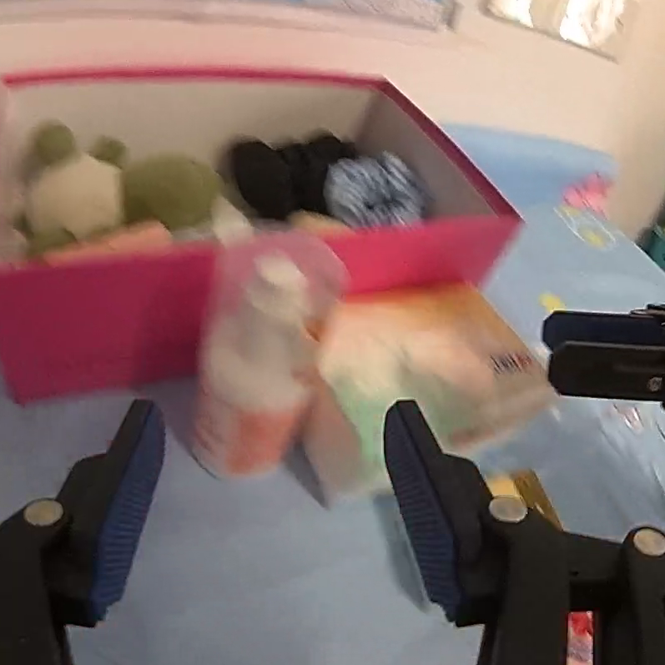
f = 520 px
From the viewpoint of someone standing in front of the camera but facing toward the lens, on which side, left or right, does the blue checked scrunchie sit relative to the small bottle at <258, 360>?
left

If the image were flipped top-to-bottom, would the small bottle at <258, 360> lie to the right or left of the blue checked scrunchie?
left

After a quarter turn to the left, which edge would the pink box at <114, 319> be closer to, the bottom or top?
bottom

